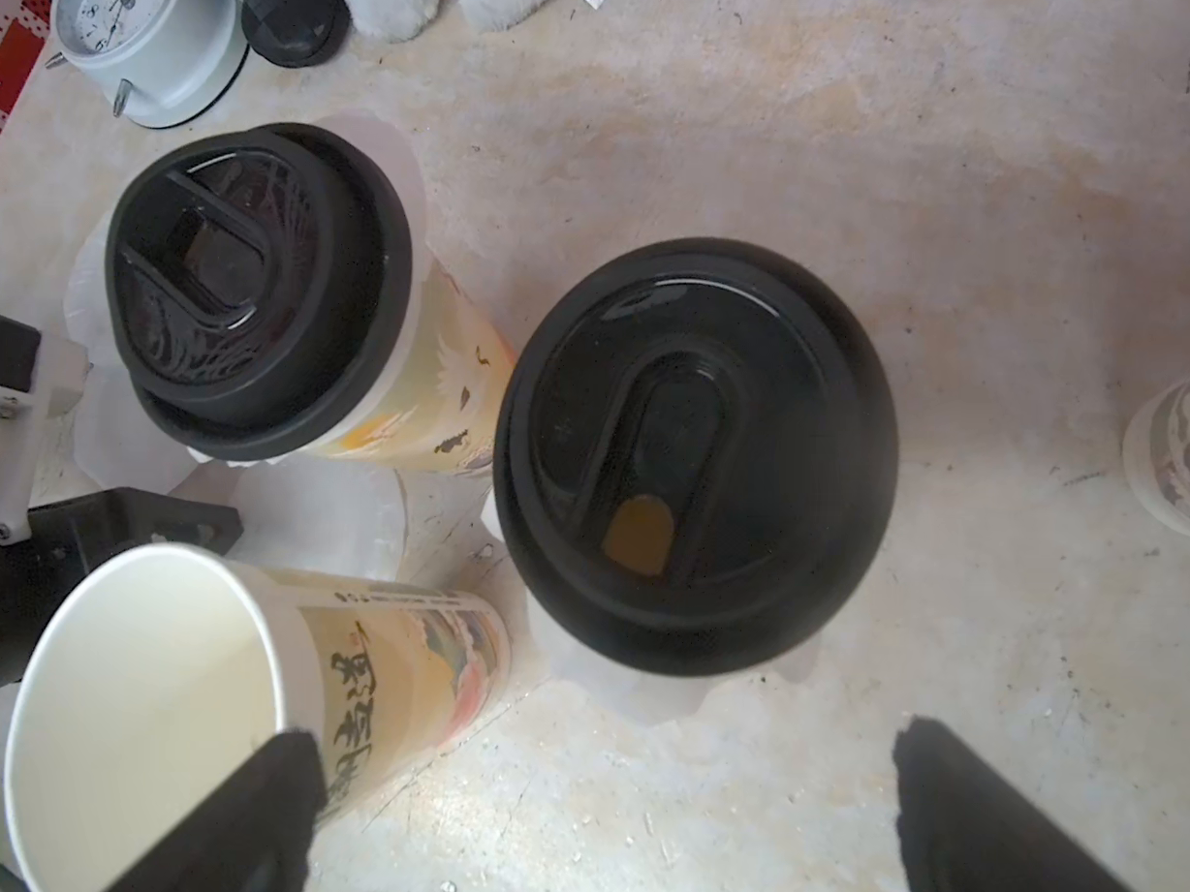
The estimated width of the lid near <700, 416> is 0.080 meters.
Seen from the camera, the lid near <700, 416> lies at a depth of 0.133 meters.
